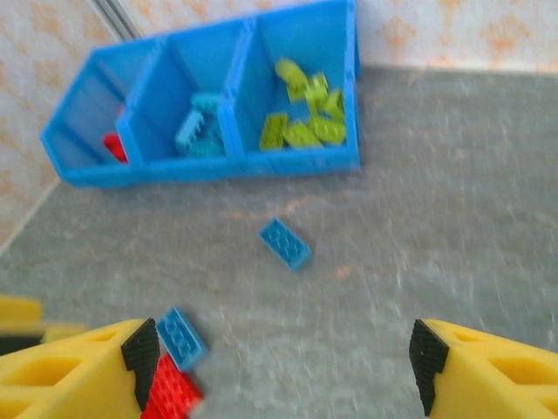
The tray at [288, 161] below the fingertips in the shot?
no
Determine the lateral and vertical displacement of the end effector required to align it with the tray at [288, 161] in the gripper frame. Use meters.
right: 0.006, down: 0.063
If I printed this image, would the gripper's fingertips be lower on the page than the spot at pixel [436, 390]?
no
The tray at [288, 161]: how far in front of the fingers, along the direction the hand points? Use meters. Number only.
0.336
